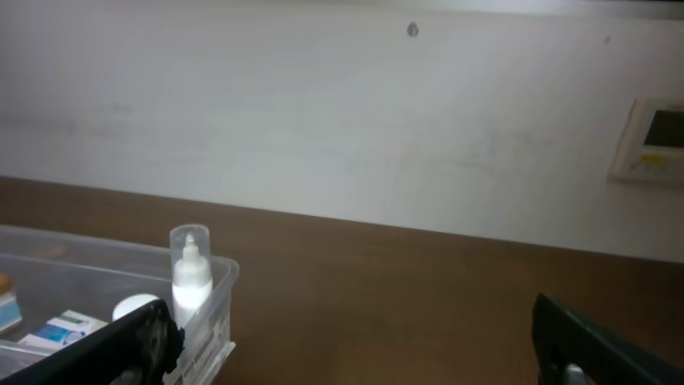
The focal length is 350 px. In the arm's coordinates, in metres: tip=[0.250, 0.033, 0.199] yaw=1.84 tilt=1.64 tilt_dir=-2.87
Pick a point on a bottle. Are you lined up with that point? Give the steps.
Bottle: at (193, 282)
Spot straight below the gripper: below the picture
Error right in the picture: about -0.113 m
Error up in the picture: about 0.161 m
Picture right, in the arm's axes = (cos(yaw), sin(yaw)) = (cos(1.84), sin(1.84)) = (-0.266, 0.964)
Picture up, in the arm's axes = (-sin(yaw), cos(yaw)) = (-0.964, -0.266)
Move = error right * picture right + error up * picture up = -0.113 * (-0.266, 0.964) + 0.161 * (-0.964, -0.266) = (-0.125, -0.152) m
New position = tip + move = (0.250, 0.033) + (-0.125, -0.152) = (0.125, -0.119) m
Distance to move = sqrt((-0.125)^2 + (-0.152)^2) = 0.197 m
Lined up (within 0.02 m)? 0.197 >= 0.02, so no
